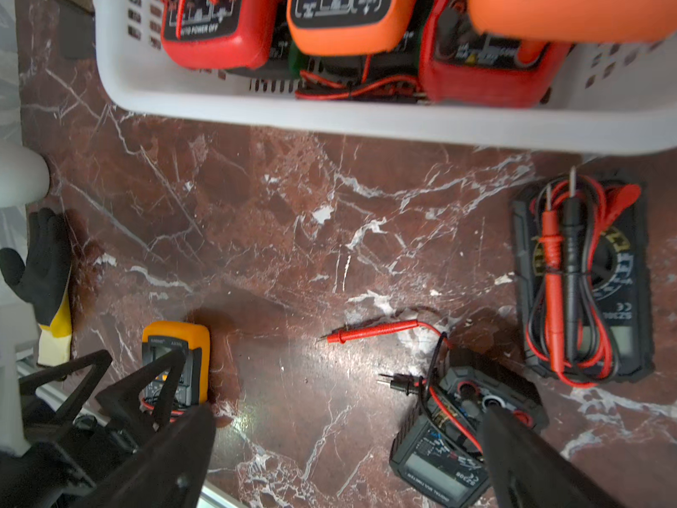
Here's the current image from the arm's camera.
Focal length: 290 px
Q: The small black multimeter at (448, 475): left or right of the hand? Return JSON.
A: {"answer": "right"}
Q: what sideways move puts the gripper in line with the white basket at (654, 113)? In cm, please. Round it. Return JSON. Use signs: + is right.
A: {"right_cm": 11}
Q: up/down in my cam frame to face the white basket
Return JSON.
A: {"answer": "up"}
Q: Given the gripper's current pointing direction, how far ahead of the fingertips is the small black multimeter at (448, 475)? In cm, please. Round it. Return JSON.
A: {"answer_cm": 6}
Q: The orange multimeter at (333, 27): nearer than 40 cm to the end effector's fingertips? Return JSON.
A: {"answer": true}
